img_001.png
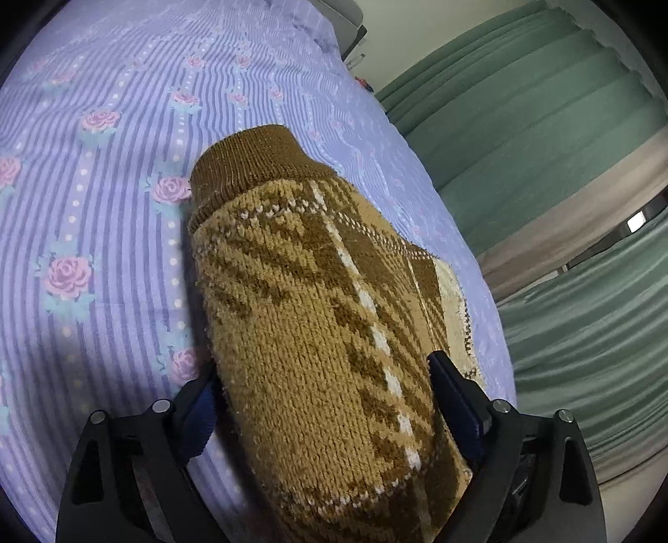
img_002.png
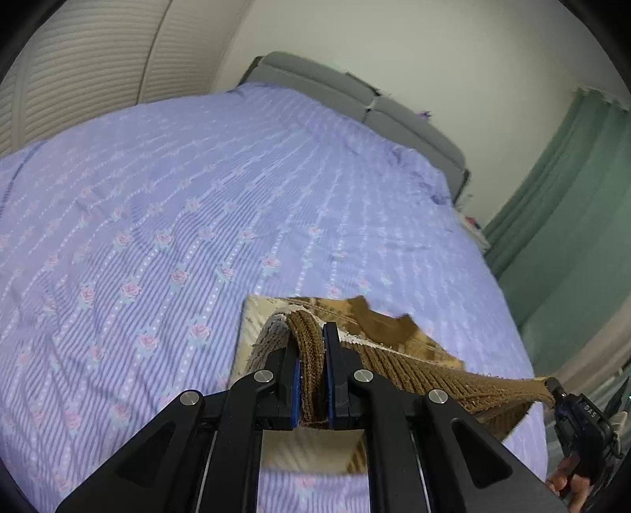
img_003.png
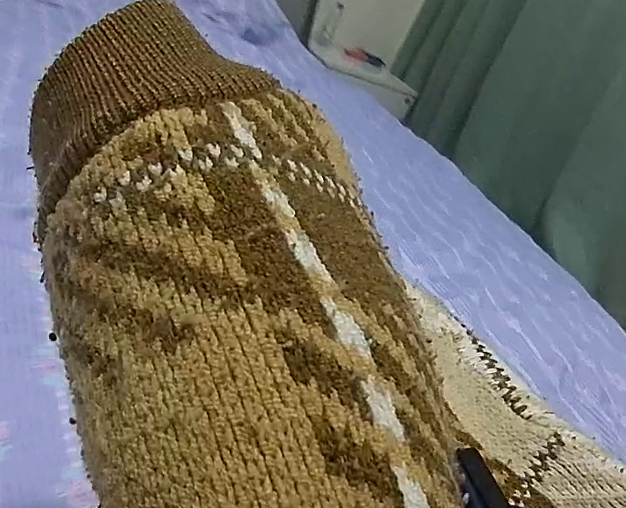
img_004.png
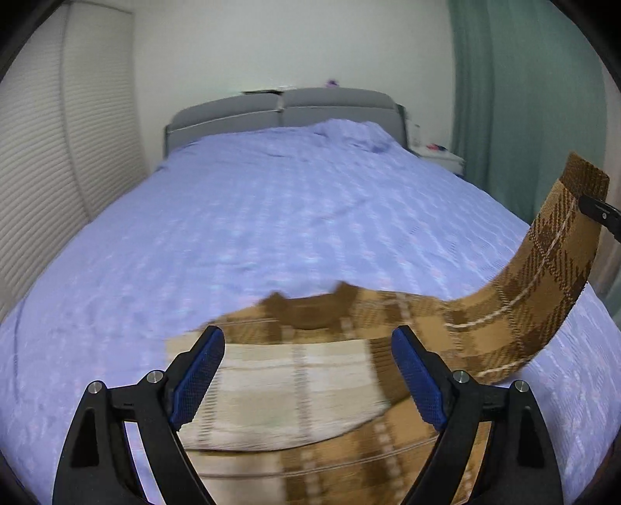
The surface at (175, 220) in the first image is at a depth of 3.9 inches.
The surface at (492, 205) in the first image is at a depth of 45.7 inches.
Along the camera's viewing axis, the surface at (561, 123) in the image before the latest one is 63.2 inches out.
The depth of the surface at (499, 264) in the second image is 60.5 inches.
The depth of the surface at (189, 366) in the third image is 2.9 inches.
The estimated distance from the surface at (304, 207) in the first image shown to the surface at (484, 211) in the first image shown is 56.6 inches.
